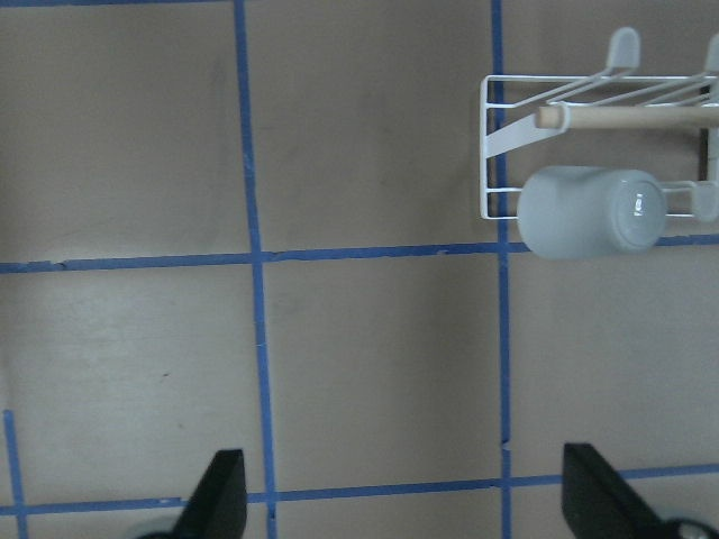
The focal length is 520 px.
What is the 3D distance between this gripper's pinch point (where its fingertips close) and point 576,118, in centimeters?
25.5

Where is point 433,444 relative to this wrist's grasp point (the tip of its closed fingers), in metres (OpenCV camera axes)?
(0.060, 0.117, 0.364)

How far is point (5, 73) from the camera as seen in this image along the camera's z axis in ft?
1.542

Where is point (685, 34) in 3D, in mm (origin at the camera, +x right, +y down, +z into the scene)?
(312, -227, 500)

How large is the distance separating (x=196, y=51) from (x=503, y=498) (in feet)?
1.733

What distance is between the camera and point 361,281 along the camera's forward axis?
1.657 feet

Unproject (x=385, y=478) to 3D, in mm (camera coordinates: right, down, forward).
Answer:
(24, 210, 525)

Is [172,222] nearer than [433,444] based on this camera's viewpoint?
Yes

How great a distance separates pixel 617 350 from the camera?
525 millimetres

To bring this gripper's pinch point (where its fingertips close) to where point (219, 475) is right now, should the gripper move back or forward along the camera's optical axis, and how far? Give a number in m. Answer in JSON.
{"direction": "back", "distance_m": 0.032}

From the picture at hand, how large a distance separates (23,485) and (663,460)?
2.113 ft

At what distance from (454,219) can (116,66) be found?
1.124 ft

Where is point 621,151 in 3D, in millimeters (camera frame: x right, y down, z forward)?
(252, -115, 507)

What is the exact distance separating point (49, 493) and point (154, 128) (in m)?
0.369

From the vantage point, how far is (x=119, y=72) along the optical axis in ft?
1.559

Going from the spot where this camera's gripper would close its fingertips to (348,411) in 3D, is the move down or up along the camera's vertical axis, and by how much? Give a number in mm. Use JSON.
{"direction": "down", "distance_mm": 83}

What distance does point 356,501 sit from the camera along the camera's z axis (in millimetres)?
526

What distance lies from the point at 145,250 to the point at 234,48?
0.672 feet

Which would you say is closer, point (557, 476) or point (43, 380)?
point (43, 380)

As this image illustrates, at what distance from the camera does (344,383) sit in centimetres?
51.4

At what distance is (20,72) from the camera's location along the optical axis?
0.471m

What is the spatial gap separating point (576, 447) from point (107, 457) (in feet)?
1.636

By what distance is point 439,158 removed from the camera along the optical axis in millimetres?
498

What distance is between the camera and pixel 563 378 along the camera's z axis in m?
0.524
